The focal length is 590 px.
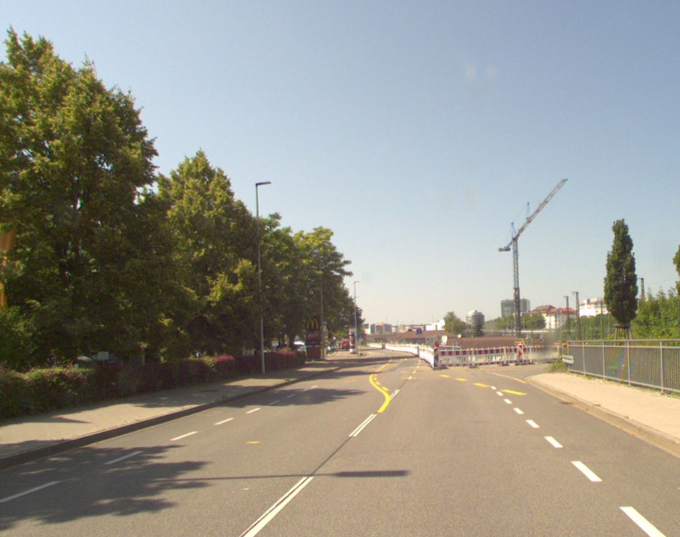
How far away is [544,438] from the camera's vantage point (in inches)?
329

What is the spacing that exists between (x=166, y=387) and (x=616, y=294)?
17.2 metres

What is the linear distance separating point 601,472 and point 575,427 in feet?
11.5

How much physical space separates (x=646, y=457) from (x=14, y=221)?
695 inches

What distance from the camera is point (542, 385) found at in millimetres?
17528

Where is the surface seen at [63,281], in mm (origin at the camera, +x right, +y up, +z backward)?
(-8718, -547, -20668)

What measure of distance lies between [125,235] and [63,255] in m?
2.59

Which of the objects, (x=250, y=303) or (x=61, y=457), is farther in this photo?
(x=250, y=303)

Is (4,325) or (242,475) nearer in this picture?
(242,475)

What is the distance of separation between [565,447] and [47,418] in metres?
11.3

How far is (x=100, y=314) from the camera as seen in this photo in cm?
1929

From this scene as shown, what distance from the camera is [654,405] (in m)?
10.6

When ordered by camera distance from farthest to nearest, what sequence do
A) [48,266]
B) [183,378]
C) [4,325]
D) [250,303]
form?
[250,303] → [183,378] → [48,266] → [4,325]

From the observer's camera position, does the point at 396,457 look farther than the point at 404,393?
No

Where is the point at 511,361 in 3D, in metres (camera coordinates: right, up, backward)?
(10.12, -5.32, -32.78)

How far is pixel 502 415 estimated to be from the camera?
11365 mm

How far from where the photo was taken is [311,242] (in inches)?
2331

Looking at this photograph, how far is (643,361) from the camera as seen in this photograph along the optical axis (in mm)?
14370

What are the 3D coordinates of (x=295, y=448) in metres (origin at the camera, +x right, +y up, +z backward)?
(-0.62, -2.70, -8.77)

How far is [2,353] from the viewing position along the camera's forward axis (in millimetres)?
15317

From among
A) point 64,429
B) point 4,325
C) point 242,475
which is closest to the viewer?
point 242,475

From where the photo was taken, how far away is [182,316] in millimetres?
22290

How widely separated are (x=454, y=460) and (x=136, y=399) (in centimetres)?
1307
